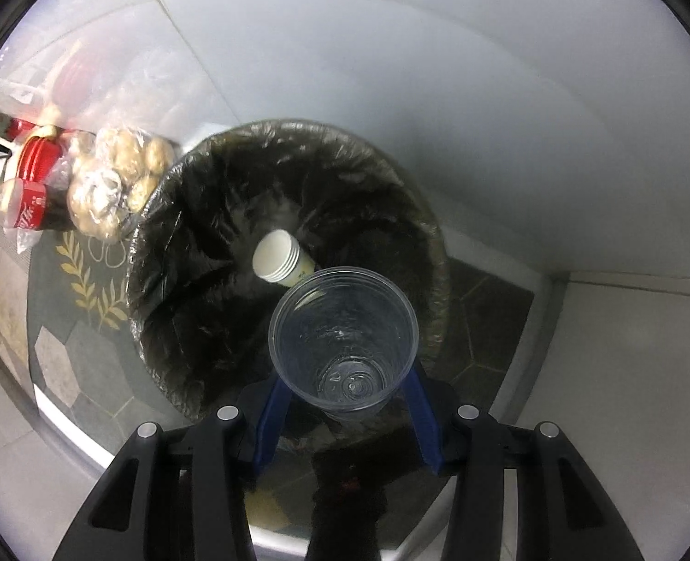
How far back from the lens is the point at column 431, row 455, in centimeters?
~6.8 cm

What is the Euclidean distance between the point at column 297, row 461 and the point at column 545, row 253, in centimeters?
~61.7 cm

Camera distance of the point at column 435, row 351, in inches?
~7.9 in

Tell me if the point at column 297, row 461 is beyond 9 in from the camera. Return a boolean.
true

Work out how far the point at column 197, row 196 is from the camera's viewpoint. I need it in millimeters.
~215 mm

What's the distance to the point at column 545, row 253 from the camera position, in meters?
~0.379 m

